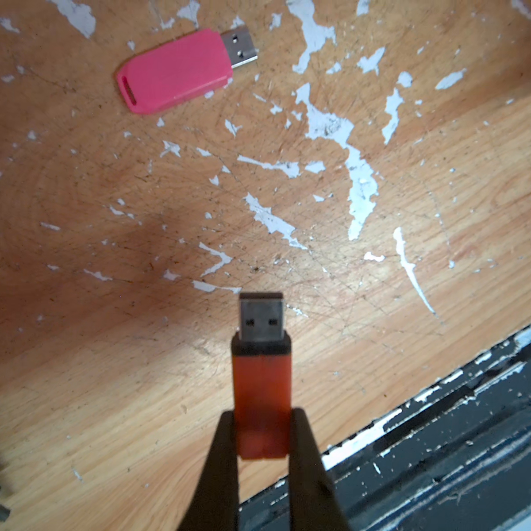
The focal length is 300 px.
What is the maximum extent of the orange usb drive at column 262, row 340? approximately 0.05 m
Distance of the orange usb drive at column 262, row 340 from the lens? approximately 0.08 m
